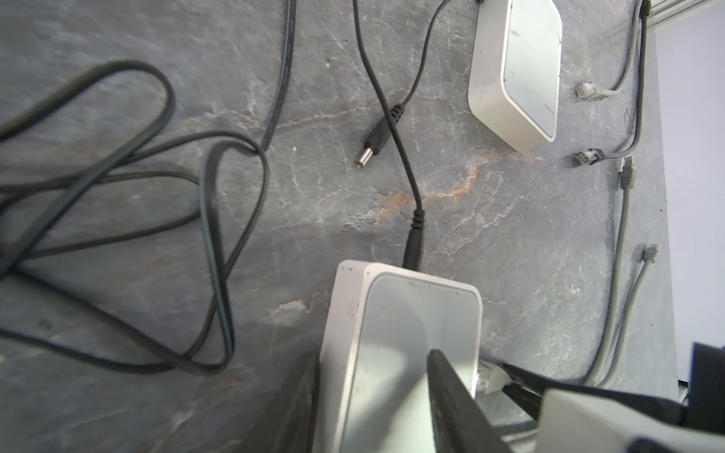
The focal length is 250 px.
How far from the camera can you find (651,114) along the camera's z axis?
0.457m

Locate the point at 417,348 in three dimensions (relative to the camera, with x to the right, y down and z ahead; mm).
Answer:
(18, 42, 91)

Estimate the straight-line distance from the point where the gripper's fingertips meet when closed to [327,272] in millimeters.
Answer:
37

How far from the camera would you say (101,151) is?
71 millimetres

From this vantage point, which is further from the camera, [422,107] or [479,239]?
[479,239]

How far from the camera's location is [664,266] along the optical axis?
446 millimetres

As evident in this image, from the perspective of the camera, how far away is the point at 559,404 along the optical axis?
6.8 cm

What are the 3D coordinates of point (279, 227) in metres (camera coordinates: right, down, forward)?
(-0.033, 0.002, 0.096)

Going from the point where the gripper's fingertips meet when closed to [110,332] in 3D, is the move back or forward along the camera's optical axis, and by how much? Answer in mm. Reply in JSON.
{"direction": "back", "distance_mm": 24}

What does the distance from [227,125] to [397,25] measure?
0.335ft

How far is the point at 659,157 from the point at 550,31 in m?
0.502

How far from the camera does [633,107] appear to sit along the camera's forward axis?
1.267 feet

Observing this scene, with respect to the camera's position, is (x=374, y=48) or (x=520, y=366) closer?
(x=374, y=48)

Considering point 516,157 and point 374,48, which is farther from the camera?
point 516,157

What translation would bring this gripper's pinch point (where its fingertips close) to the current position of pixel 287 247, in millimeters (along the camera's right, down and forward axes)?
(-29, -42, 3)

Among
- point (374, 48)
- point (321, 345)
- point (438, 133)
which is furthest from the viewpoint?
point (438, 133)

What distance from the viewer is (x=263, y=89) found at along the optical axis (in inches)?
3.76

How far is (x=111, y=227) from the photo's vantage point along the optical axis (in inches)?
2.81

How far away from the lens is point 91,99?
0.071 meters

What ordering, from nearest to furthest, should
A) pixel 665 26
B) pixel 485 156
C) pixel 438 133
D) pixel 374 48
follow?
pixel 374 48 < pixel 438 133 < pixel 485 156 < pixel 665 26

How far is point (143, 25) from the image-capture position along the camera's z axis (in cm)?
7.7

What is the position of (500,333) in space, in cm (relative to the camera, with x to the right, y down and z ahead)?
(8.8, 6.8, 16.8)

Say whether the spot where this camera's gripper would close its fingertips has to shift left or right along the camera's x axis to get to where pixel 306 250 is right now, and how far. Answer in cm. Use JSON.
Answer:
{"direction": "left", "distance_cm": 2.3}

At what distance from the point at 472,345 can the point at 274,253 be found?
89mm

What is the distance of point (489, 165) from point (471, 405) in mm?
142

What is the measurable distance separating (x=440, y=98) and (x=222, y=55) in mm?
112

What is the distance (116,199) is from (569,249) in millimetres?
303
